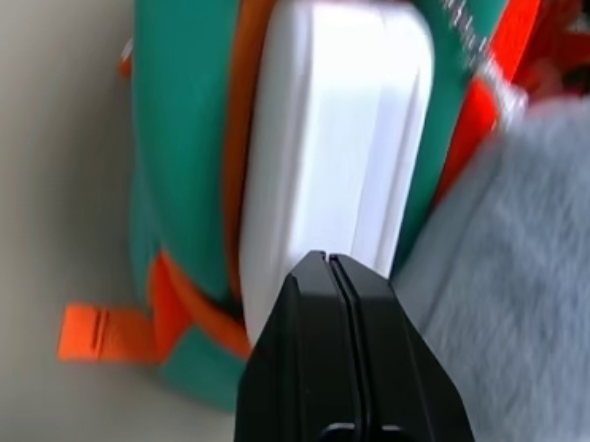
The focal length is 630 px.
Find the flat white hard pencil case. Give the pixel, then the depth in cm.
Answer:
[333,153], 12.2 cm

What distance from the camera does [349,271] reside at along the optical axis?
11.8 centimetres

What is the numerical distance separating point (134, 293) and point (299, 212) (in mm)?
191

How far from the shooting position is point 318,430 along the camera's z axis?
0.263ft

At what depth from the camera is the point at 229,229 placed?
0.486 ft

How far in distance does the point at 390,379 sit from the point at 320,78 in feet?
0.18

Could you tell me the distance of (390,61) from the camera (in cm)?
11.9

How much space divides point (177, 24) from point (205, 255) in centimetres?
5.4

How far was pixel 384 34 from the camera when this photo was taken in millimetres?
120

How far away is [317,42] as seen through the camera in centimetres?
11.5

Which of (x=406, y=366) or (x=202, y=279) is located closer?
(x=406, y=366)

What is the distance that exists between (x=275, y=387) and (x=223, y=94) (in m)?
0.07

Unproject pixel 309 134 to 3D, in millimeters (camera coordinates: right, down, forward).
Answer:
(3, -16, 119)

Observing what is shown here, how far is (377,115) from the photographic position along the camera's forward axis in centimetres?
12.2

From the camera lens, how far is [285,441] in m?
0.08

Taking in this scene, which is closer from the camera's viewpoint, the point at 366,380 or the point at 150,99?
the point at 366,380

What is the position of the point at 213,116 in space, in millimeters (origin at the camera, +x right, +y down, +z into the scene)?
(-17, -22, 132)
